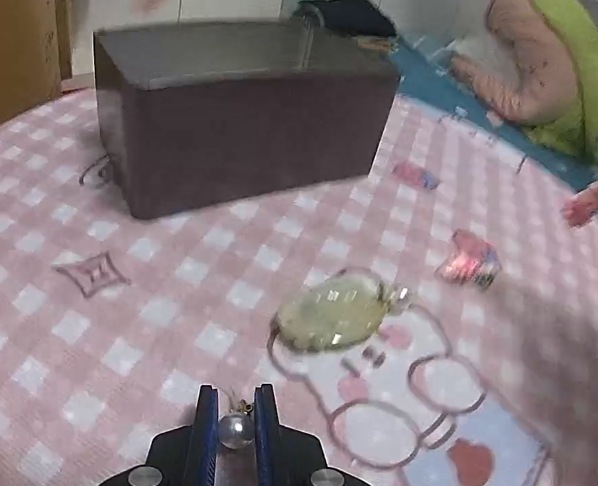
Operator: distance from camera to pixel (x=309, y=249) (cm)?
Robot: 19.6 cm.
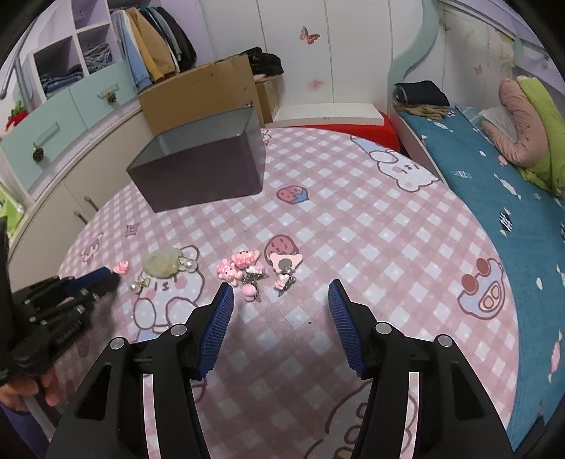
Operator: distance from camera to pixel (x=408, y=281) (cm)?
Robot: 13.5 cm.
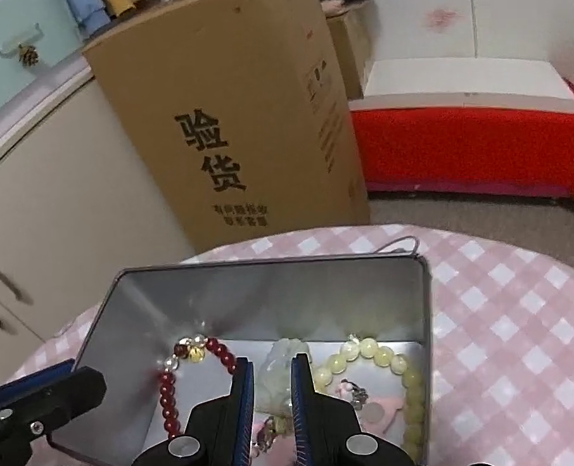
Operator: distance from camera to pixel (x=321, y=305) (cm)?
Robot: 17.5 cm.
